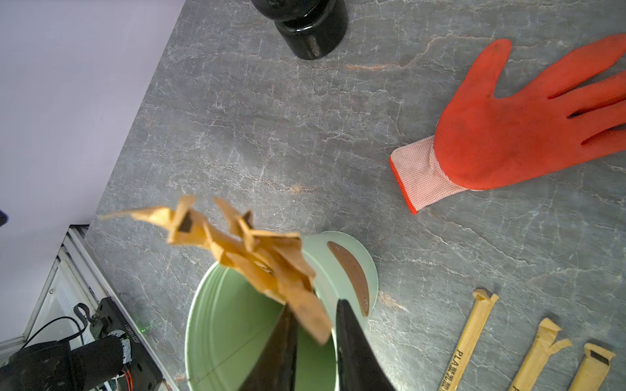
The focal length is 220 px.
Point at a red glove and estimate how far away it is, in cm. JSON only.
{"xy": [499, 143], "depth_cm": 21.0}
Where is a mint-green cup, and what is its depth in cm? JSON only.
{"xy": [233, 315], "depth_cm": 17.4}
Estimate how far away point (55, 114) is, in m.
0.393
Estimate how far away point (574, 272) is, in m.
0.189
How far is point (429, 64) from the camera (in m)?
0.252
